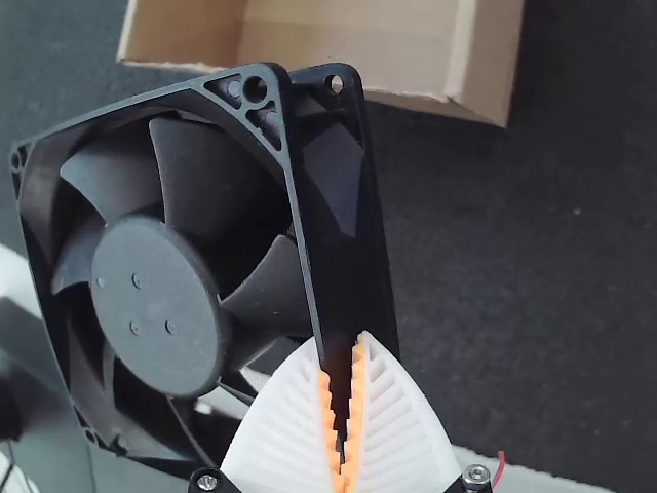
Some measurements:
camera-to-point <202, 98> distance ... 125 mm
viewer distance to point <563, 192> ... 245 mm
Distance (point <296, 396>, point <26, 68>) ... 477 mm
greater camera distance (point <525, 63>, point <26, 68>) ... Point <26, 68>
